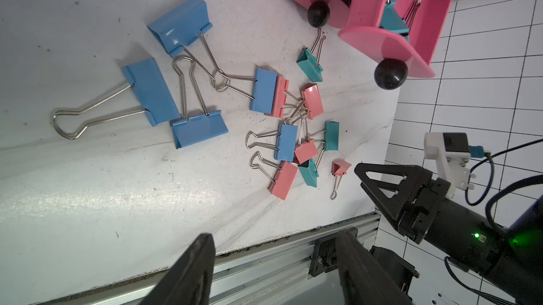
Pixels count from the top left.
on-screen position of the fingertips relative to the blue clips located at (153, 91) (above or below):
below
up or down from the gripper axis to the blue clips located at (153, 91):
up
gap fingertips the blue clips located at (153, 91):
14.4 cm
